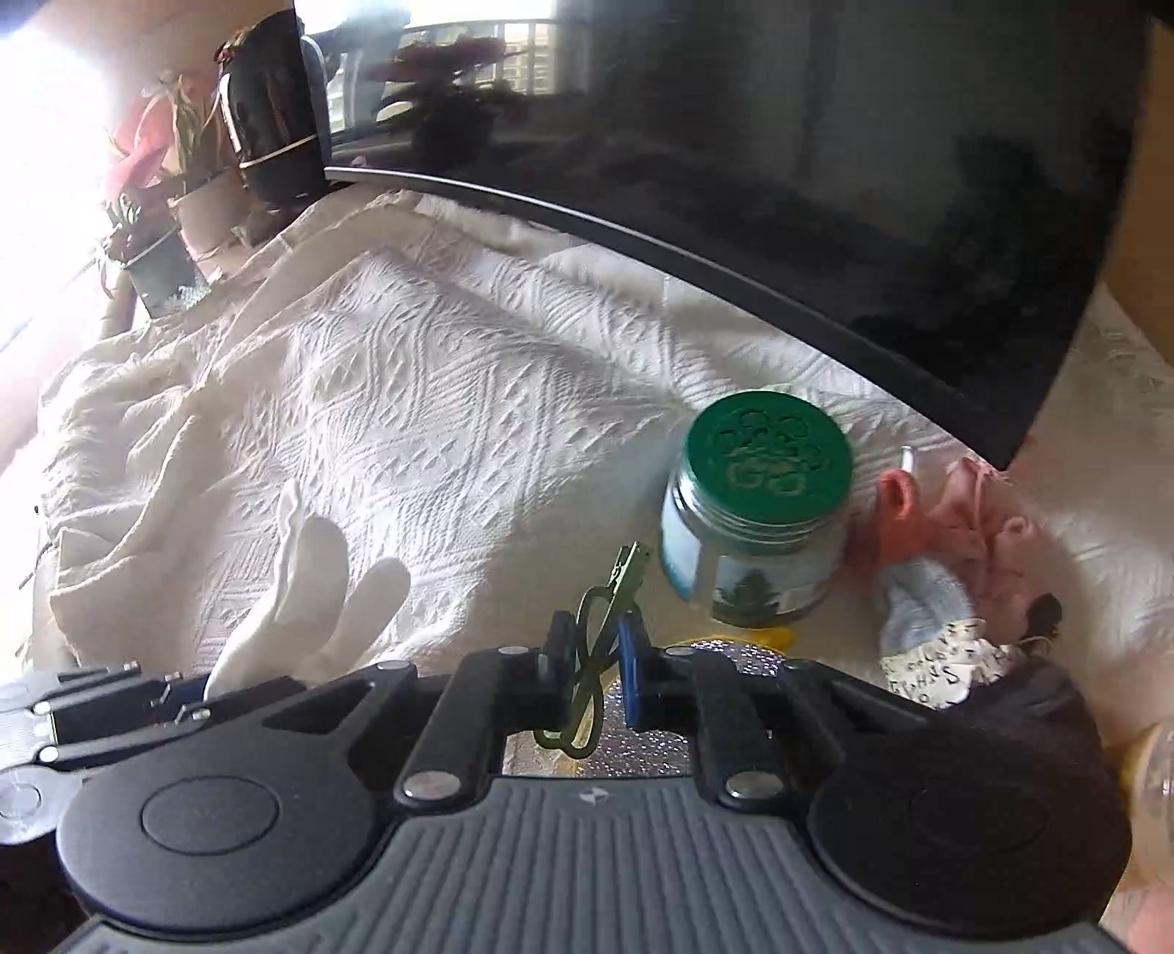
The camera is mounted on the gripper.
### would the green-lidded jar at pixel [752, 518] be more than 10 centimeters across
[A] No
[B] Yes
A

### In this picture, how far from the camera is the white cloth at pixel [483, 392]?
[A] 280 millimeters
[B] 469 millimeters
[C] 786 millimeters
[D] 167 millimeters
A

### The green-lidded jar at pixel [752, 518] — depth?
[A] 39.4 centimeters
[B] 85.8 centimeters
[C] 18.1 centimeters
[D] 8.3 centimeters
C

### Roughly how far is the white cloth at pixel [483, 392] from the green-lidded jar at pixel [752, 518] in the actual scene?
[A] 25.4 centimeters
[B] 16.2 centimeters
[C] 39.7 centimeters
B

